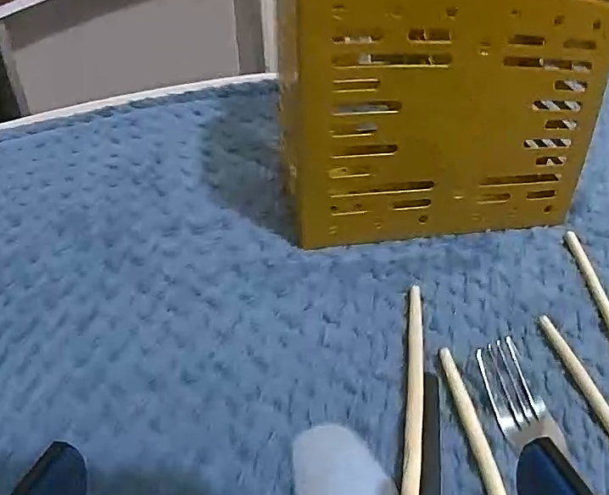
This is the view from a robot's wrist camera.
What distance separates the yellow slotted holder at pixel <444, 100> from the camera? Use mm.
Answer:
212 mm
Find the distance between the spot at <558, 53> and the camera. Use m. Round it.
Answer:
0.20 m
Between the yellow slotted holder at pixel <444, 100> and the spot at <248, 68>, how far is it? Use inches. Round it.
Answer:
46 in
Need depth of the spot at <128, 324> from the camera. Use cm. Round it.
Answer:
22 cm
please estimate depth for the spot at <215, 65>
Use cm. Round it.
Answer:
125 cm
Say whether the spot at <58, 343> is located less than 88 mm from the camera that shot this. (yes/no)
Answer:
No
